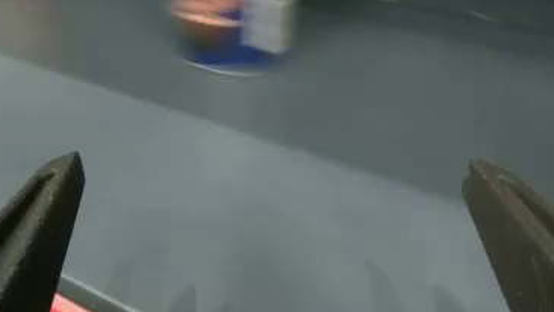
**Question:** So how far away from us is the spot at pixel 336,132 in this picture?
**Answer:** About 270 mm

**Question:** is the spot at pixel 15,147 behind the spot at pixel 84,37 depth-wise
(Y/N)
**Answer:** N

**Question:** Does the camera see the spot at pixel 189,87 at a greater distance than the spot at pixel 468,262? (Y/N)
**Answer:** Y

